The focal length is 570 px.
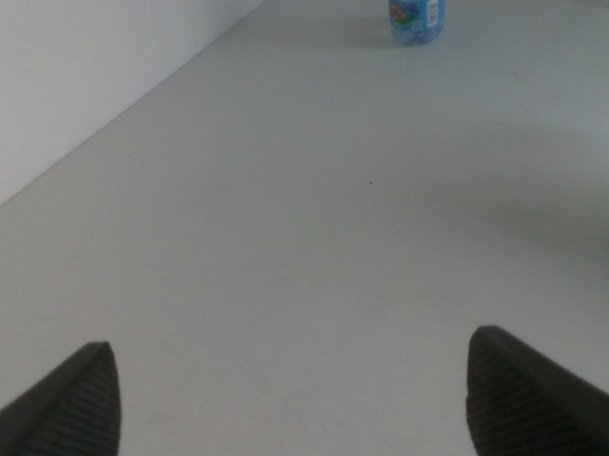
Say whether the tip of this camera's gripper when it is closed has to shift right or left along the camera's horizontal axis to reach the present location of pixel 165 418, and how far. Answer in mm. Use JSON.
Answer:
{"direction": "left", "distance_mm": 107}

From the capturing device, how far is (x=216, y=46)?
789 mm

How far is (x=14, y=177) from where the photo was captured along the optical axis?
642 mm

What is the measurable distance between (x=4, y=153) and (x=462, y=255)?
49.2 centimetres

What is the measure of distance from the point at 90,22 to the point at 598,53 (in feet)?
1.815

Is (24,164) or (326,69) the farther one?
(326,69)

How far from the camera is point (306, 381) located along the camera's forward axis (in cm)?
44.5

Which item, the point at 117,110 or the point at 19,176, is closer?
the point at 19,176

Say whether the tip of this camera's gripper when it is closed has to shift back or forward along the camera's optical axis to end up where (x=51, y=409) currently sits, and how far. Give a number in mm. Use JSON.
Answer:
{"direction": "back", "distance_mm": 33}

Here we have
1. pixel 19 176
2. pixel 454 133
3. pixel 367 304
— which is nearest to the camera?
pixel 367 304

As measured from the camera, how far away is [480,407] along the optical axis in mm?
115

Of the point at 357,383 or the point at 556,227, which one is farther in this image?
the point at 556,227

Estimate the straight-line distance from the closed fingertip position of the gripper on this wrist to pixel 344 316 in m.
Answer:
0.361

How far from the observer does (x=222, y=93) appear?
2.350 feet

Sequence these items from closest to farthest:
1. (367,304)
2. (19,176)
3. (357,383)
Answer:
(357,383) → (367,304) → (19,176)

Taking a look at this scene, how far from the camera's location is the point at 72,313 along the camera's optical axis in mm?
530

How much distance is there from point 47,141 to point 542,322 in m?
0.548

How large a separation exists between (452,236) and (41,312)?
15.23 inches

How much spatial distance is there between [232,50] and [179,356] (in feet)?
1.499

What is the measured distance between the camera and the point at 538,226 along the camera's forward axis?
1.648 feet

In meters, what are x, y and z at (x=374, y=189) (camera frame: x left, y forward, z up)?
(-0.069, 0.564, 0.038)

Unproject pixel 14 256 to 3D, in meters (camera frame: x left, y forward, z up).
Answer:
(0.303, 0.592, -0.030)

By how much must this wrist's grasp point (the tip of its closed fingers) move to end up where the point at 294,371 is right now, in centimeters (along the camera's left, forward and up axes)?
(0.7, 33.3, -8.2)

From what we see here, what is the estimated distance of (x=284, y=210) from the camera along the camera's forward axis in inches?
22.31

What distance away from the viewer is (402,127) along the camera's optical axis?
615 mm

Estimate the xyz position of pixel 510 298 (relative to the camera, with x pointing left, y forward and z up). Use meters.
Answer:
(-0.162, 0.463, -0.056)

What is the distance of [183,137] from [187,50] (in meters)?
0.155
